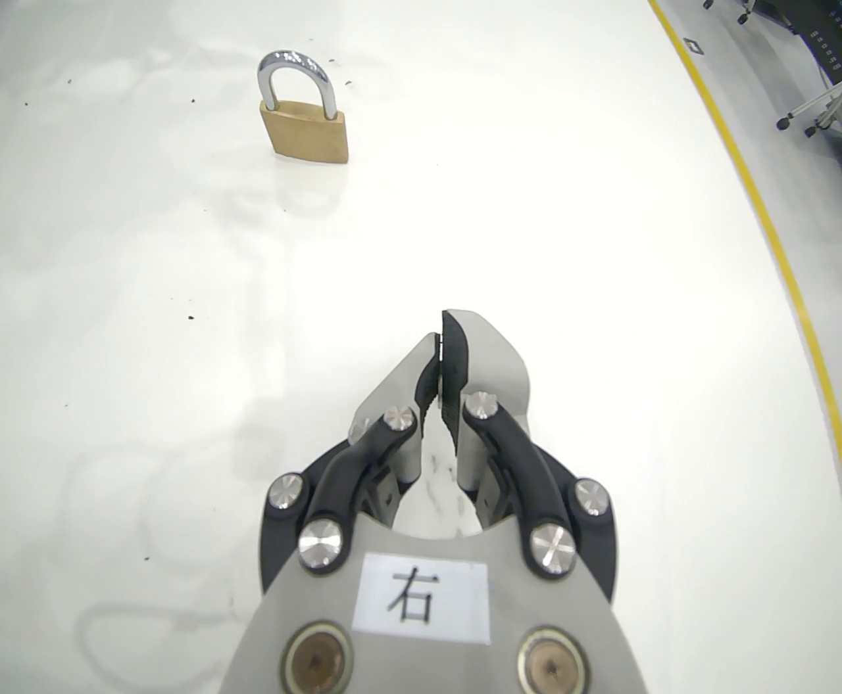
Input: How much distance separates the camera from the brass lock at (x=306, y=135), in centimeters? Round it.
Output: 18 centimeters
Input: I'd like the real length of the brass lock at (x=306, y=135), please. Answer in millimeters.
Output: 60 millimeters
